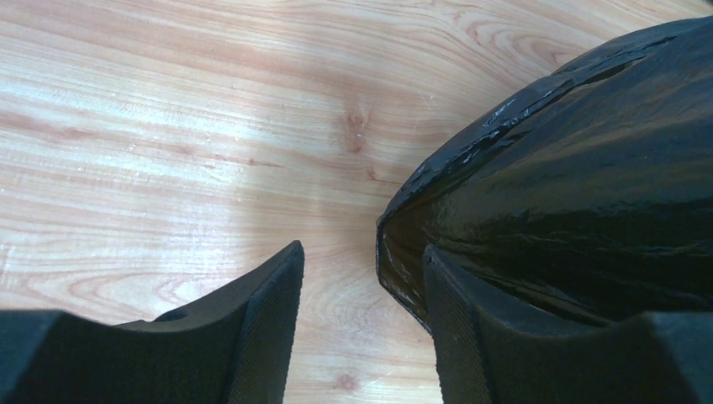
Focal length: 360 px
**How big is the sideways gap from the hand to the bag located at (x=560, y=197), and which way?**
From here, 0.061 m to the right.

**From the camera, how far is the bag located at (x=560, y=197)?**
0.109 m or so.

